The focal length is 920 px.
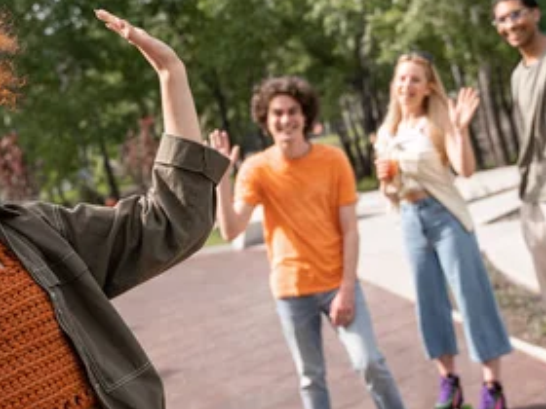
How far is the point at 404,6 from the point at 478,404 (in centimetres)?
1968

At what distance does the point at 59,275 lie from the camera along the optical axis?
2008 millimetres

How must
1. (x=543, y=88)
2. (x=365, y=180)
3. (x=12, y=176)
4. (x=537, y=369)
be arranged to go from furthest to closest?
1. (x=365, y=180)
2. (x=12, y=176)
3. (x=537, y=369)
4. (x=543, y=88)

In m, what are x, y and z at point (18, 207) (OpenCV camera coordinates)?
(-0.58, 0.01, 2.11)

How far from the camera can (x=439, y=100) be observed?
195 inches

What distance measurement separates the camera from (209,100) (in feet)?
113

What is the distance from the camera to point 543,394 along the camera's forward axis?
5.12 meters

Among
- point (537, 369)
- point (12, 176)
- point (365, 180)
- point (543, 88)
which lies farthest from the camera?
point (365, 180)

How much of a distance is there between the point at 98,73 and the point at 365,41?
11947mm

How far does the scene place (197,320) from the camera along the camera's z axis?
999cm

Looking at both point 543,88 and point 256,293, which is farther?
point 256,293

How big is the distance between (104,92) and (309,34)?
770 cm

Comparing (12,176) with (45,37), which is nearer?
(12,176)

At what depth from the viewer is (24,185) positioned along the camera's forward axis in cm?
2224

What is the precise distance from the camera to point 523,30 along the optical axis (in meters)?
4.44

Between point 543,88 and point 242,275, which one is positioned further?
point 242,275

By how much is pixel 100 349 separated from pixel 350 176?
2668 millimetres

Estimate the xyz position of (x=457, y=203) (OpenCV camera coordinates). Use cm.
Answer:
(95, 0, 475)

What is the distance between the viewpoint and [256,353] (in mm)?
7724

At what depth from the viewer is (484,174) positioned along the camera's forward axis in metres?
20.0

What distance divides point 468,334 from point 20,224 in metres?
3.18

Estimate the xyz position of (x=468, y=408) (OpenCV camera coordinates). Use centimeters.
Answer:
(105, 109, 487)

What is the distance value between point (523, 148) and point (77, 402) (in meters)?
3.18
